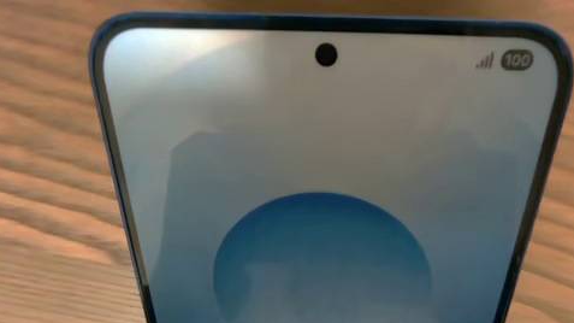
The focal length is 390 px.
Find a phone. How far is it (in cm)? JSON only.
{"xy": [331, 142], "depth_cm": 6.6}
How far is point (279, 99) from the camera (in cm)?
6.3
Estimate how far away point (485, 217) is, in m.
0.07
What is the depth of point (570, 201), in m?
0.17
